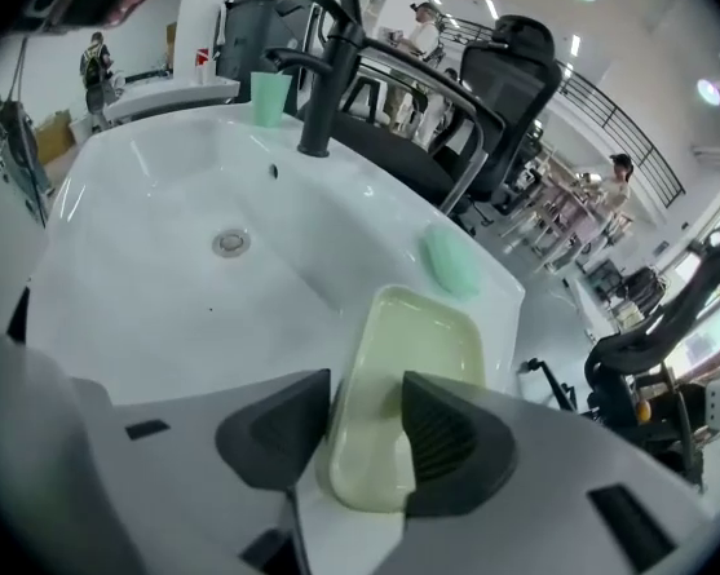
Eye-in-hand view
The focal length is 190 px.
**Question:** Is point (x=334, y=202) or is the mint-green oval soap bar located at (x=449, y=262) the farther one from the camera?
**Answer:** point (x=334, y=202)

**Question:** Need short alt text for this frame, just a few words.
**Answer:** Gripper over a white sink

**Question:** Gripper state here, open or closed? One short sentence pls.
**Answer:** The gripper is partly open, with its fingers on either side of the tray.

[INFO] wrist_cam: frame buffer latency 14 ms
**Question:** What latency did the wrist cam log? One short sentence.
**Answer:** The logged frame buffer latency was 14 ms.

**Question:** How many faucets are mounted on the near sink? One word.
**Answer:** One

